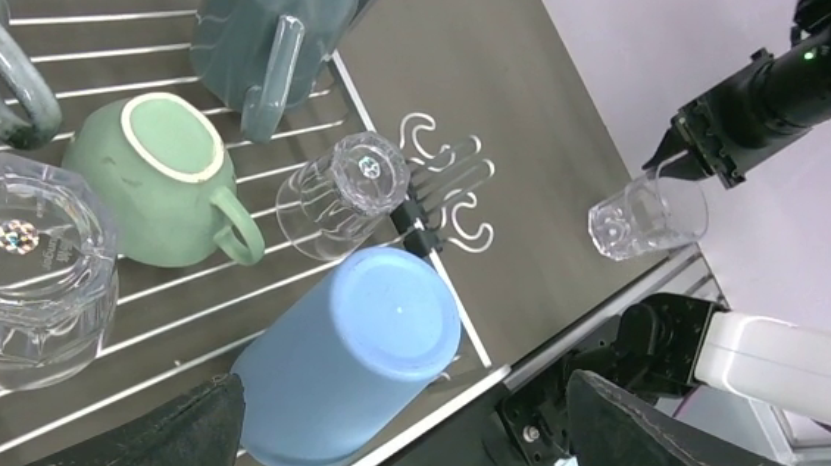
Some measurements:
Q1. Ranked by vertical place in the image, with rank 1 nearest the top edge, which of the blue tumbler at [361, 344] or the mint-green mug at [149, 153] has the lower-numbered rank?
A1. the mint-green mug

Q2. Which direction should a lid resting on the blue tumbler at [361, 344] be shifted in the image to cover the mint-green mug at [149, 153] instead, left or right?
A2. left

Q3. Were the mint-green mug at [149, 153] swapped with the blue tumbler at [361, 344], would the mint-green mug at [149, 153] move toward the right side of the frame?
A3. yes

